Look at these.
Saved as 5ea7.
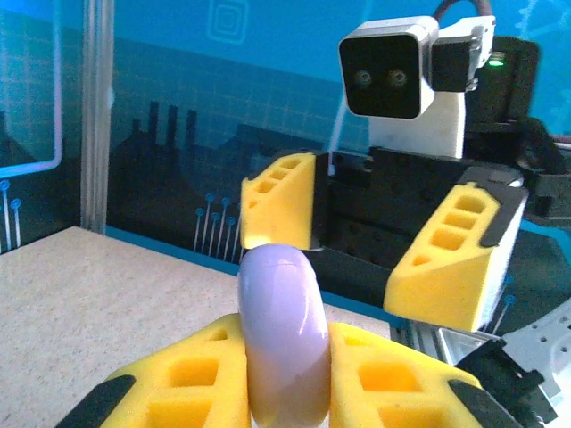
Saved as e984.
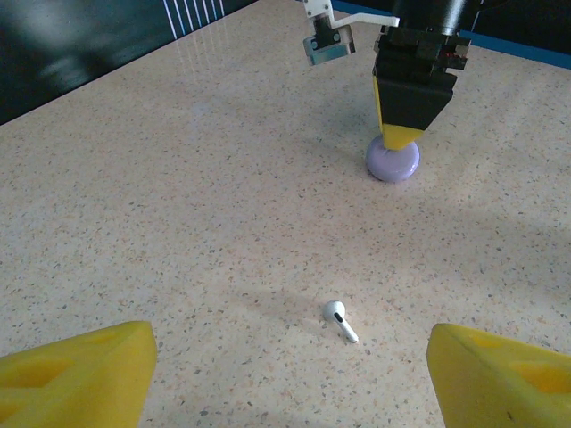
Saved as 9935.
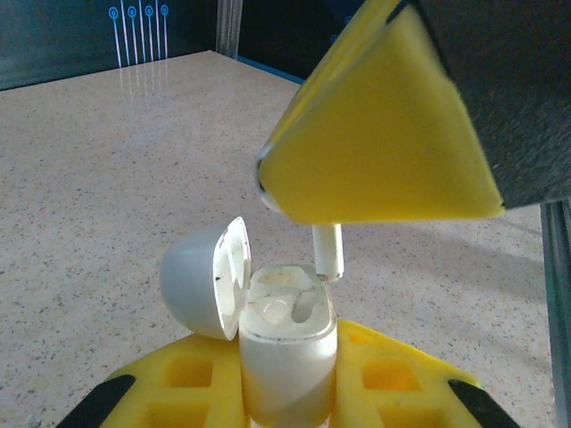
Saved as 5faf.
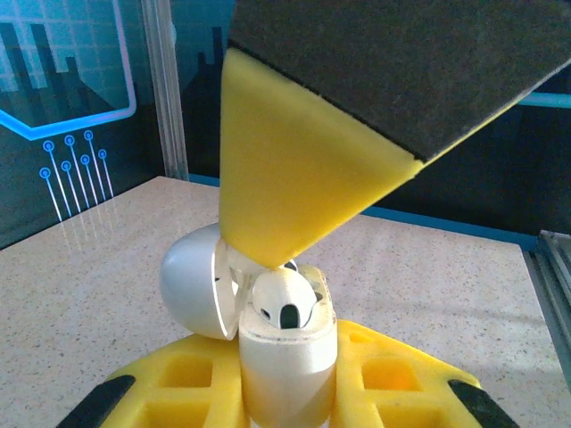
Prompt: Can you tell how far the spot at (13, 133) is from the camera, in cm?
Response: About 50 cm.

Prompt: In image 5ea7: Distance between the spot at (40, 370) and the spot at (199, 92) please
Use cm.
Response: About 52 cm.

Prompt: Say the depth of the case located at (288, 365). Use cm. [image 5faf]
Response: About 6 cm.

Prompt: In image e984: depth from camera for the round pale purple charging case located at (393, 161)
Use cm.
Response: About 33 cm.

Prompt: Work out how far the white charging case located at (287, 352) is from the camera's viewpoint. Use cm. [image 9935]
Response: About 6 cm.

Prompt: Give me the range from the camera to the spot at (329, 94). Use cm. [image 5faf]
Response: About 5 cm.

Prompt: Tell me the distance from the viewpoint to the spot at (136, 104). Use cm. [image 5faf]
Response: About 69 cm.

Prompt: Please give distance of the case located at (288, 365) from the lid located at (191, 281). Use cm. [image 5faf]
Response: About 2 cm.

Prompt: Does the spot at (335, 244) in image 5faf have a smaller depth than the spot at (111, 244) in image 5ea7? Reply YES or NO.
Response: YES.

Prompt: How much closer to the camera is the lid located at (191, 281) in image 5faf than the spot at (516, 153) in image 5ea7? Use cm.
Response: 17 cm.

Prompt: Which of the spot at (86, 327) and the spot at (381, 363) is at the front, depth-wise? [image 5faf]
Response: The spot at (381, 363).

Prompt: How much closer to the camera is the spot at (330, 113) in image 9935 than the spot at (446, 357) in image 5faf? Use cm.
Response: 28 cm.

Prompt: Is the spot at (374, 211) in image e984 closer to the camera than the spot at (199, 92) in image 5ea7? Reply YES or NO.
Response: YES.

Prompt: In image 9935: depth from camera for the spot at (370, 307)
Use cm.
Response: About 30 cm.

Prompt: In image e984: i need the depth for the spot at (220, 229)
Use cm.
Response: About 31 cm.

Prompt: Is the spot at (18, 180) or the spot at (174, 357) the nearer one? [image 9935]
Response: The spot at (174, 357).

